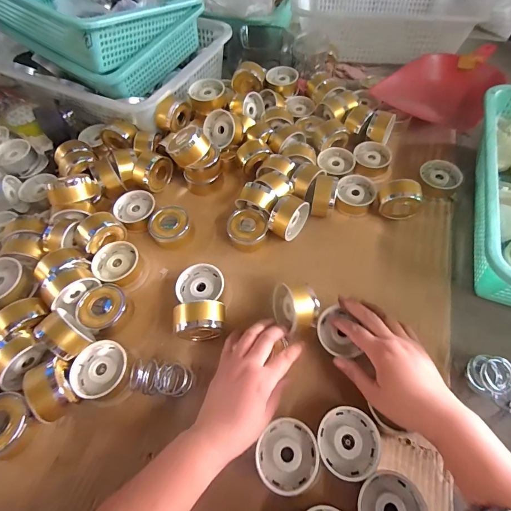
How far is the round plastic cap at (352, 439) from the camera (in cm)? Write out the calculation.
Endpoints: (348, 406), (348, 482)
True size ≈ 8.7 cm
Apparent size = 482 − 406 = 76 px
Focal length ≈ 330 px
Distance from the camera = focal length × true size ÷ apparent size = 330 × 8.7 ÷ 76 = 37.8 cm
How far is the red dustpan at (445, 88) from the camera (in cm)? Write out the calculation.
Endpoints: (374, 97), (504, 74)
True size ≈ 27.8 cm
Apparent size = √((504 − 374)² + (97 − 74)²) = 132 px
Distance from the camera = focal length × true size ÷ apparent size = 330 × 27.8 ÷ 132 = 69.5 cm
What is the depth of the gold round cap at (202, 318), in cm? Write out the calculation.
Endpoints: (173, 320), (225, 320)
True size ≈ 7.0 cm
Apparent size = 225 − 173 = 52 px
Distance from the camera = focal length × true size ÷ apparent size = 330 × 7.0 ÷ 52 = 44.4 cm
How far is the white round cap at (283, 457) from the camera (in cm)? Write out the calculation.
Endpoints: (287, 417), (287, 496)
True size ≈ 8.7 cm
Apparent size = 496 − 417 = 79 px
Distance from the camera = focal length × true size ÷ apparent size = 330 × 8.7 ÷ 79 = 36.3 cm
